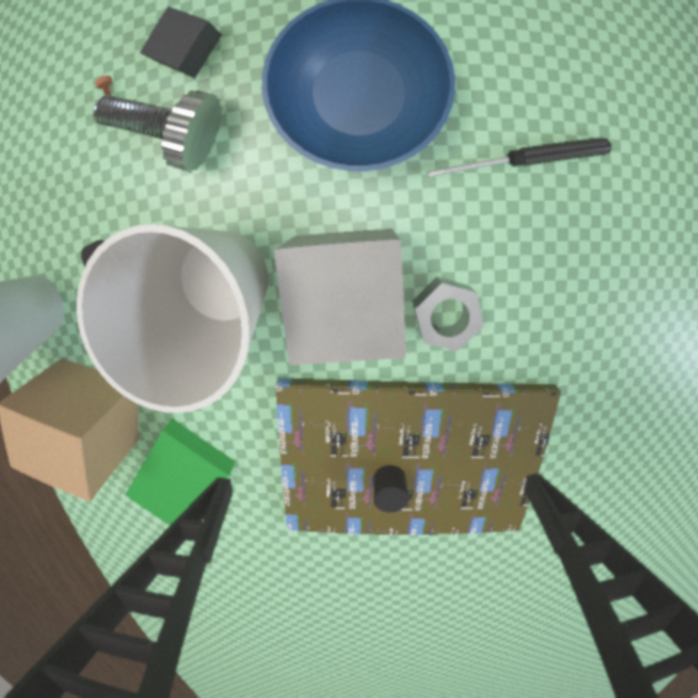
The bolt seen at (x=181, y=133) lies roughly 19.5 cm from the fingertips.
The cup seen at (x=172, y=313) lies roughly 18.8 cm from the fingertips.
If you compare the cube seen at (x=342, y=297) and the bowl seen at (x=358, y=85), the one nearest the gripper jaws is the cube.
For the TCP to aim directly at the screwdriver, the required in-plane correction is 10.5 cm to the right and 10.7 cm up.
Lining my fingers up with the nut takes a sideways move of 5.9 cm to the right.
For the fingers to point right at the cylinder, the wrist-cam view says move down.
